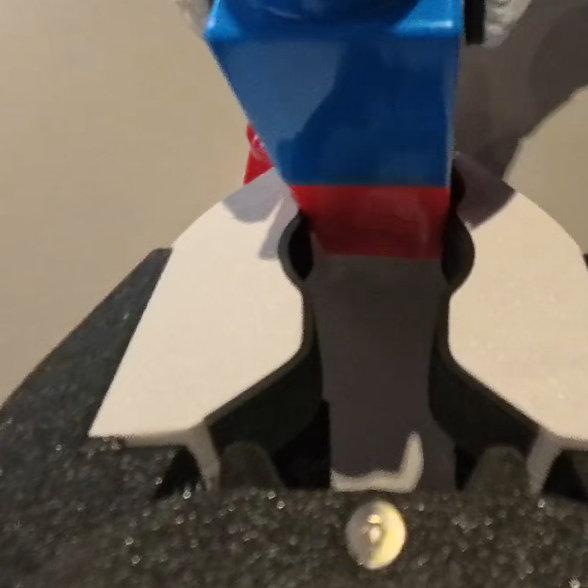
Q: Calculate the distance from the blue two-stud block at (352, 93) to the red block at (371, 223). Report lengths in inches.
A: About 1.6 inches.
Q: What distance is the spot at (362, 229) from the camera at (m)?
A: About 0.105 meters.
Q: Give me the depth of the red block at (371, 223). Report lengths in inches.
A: About 4.0 inches.
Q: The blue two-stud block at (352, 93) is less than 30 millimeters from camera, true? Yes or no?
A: No.
